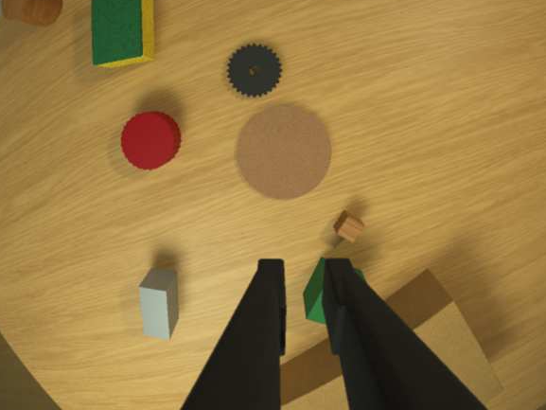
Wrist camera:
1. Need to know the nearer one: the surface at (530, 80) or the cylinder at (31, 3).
the cylinder at (31, 3)
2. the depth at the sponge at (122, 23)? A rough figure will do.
roughly 26 cm
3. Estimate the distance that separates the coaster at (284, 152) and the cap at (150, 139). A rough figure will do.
roughly 14 cm
